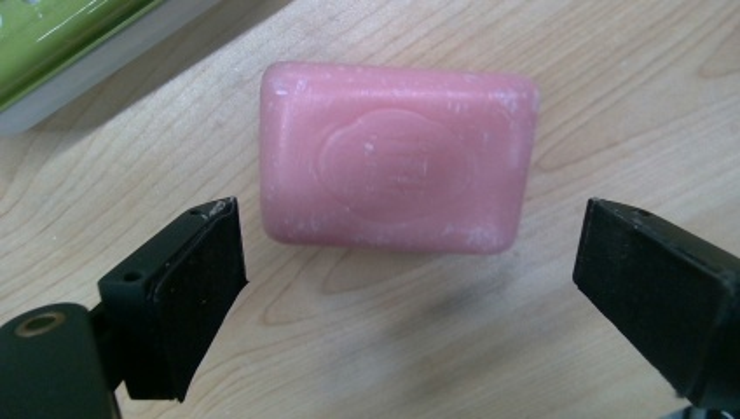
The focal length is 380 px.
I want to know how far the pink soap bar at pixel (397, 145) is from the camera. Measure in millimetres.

Estimated at 101 millimetres.

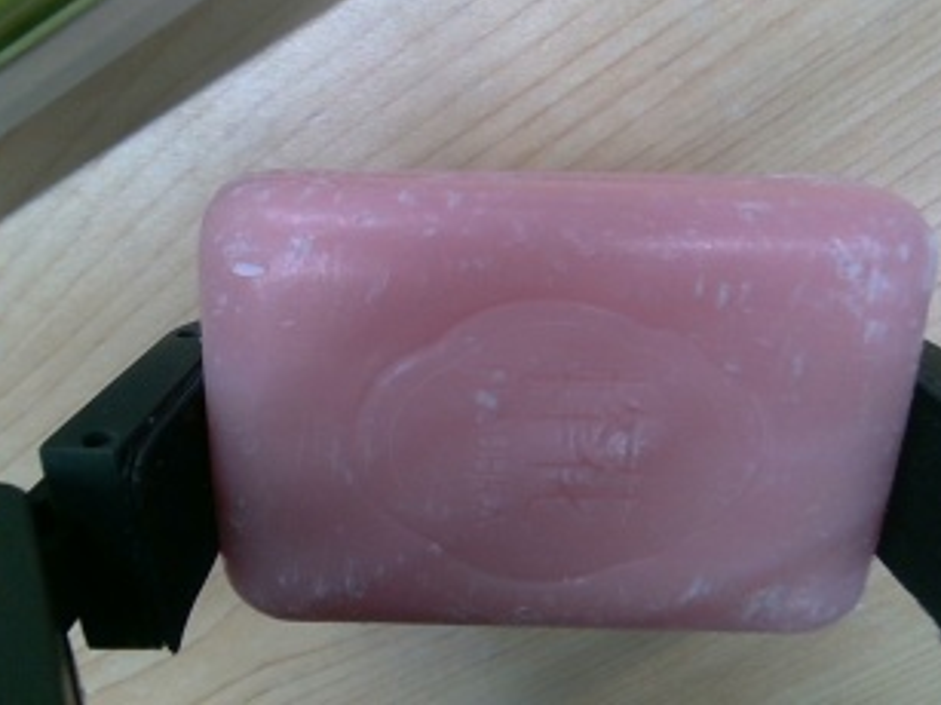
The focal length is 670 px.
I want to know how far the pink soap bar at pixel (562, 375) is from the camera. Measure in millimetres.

Estimated at 65 millimetres.

